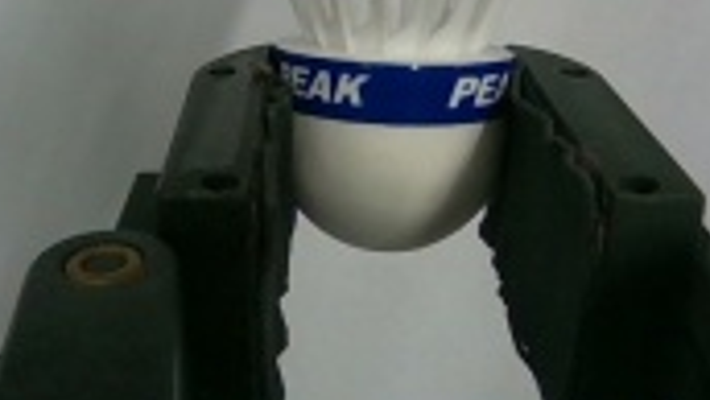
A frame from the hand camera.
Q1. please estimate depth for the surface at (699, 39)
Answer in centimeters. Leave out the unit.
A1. 22.8

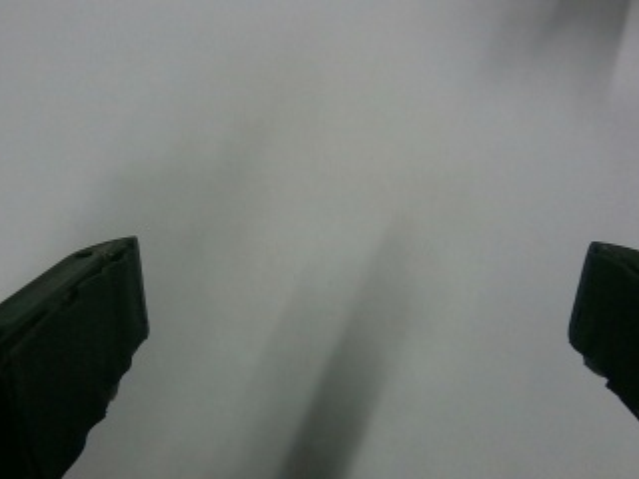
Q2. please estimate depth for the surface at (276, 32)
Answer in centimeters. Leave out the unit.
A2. 20.7

